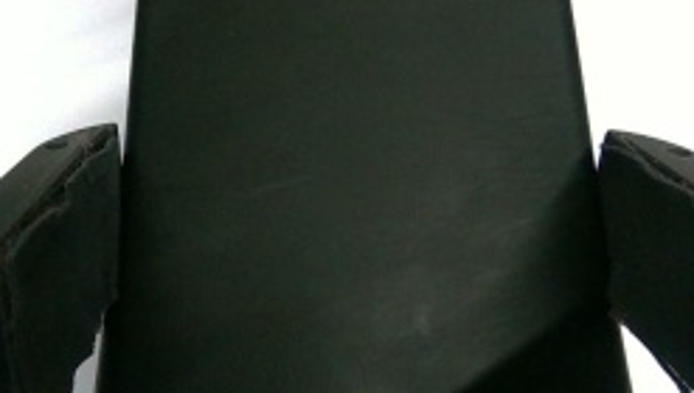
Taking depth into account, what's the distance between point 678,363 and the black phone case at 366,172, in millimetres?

45 mm

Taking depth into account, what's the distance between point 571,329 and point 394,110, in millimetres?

38 mm

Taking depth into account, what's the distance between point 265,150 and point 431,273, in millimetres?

28 mm

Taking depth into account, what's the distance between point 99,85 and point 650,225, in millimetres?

162 mm

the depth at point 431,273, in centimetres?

8.5 cm

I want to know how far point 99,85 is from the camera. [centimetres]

18.6 cm

